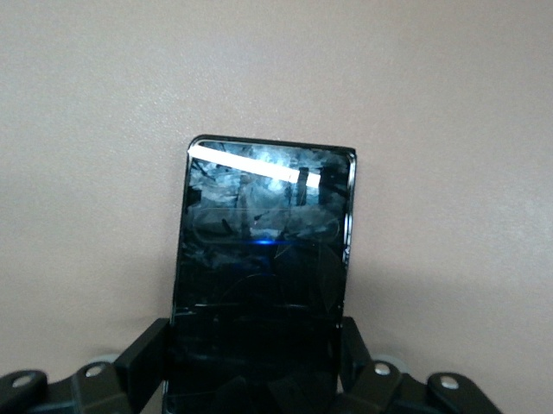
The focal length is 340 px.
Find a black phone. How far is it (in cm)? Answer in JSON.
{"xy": [263, 254], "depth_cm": 14.4}
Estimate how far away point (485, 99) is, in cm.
15.8
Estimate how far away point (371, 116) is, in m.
0.155
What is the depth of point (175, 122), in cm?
15.2
